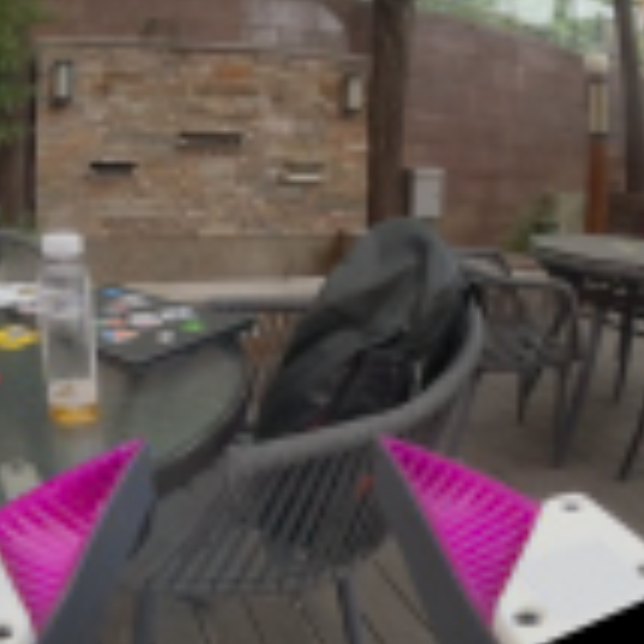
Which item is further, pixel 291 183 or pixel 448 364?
pixel 291 183

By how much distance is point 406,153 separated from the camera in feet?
13.88

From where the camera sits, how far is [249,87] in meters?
3.50

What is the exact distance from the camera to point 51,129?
301.3 cm

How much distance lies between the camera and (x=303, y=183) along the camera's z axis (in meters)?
3.87

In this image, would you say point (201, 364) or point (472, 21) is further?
point (472, 21)

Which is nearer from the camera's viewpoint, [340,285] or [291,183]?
[340,285]

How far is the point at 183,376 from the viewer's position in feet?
2.08

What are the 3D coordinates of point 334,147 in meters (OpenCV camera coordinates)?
(0.109, -1.334, 3.902)

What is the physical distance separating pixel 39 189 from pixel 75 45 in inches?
40.83

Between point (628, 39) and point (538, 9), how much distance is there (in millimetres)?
1116

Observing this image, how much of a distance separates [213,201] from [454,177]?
2.21 m

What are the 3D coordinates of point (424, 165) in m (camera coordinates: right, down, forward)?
(0.905, -1.317, 4.340)

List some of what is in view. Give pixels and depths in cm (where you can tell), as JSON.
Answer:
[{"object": "dark metal chair", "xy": [303, 448]}, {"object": "clear plastic bottle", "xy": [69, 328]}, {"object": "fireplace", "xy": [213, 135], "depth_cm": 349.3}]

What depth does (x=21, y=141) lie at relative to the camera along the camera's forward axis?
286.9 cm

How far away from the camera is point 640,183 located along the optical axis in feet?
15.88

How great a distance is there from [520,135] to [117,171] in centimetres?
378.2

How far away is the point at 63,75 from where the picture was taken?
2925mm
